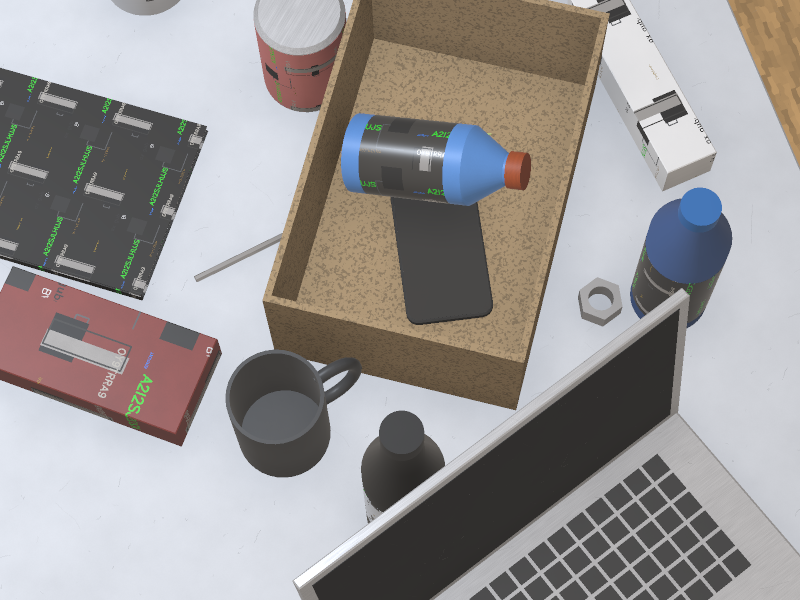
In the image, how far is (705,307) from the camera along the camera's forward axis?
1.434 meters

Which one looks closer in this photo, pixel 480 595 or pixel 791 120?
pixel 480 595

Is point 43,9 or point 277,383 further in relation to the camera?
point 43,9

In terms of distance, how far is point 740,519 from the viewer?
1.380 meters

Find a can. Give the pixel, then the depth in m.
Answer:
(298, 48), 1.418 m

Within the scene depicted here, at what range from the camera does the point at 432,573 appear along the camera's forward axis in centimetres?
131.2

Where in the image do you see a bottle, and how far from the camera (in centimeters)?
(427,160), 141.0 centimeters

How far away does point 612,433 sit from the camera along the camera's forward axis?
134.3 centimetres

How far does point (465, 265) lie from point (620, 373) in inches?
9.43

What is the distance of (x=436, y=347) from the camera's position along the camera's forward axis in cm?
133.1

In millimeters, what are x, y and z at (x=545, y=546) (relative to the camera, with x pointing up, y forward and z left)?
(-189, 1374, -112)

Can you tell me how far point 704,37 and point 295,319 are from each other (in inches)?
18.00

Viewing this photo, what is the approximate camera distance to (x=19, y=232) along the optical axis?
4.836ft

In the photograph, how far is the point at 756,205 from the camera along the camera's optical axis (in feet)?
4.871

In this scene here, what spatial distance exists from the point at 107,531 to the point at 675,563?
44.0cm

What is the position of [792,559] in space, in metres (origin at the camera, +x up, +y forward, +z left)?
(-0.199, 1.369, -0.300)

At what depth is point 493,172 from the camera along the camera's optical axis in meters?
1.409

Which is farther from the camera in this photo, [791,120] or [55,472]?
[791,120]

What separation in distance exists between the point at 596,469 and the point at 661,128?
0.957ft
